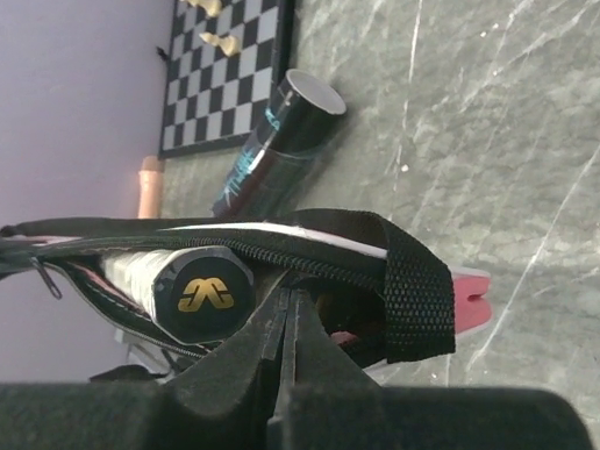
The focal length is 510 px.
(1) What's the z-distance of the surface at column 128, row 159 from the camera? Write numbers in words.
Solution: Eighty-five centimetres
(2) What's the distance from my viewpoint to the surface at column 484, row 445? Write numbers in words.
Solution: Three centimetres
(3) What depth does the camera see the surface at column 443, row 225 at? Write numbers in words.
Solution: Forty centimetres
